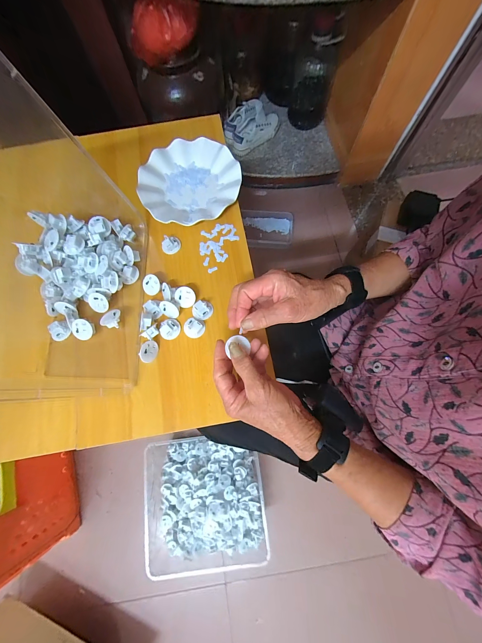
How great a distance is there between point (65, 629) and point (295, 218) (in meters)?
1.477

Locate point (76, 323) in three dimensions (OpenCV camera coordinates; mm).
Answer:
(-249, 3, 371)

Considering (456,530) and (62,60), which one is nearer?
(456,530)

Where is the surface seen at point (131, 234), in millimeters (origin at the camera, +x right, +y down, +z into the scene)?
(-185, -147, 412)

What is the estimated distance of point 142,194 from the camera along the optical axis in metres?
0.438

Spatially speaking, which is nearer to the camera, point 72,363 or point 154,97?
point 72,363

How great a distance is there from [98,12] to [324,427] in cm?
122.1

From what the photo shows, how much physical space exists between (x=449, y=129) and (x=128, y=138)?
132.8cm

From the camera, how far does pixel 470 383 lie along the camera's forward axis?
0.198 meters

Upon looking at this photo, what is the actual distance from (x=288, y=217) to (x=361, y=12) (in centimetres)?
55.1

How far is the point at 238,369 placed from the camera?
0.293 meters

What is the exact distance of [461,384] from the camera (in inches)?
8.12

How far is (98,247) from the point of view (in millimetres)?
394

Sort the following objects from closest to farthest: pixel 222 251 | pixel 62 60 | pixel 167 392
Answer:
pixel 167 392 → pixel 222 251 → pixel 62 60

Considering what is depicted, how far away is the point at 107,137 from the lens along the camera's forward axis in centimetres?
49.8

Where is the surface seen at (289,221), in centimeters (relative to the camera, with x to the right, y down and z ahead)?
(20.0, -41.3, 100.7)

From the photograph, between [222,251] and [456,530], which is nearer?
[456,530]

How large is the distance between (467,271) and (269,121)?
3.762 ft

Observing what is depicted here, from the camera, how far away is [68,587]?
695mm

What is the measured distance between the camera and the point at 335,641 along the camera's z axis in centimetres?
85.7

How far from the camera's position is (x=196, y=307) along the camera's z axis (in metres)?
0.383

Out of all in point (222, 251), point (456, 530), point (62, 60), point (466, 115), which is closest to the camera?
point (456, 530)

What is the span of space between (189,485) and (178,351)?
511 mm
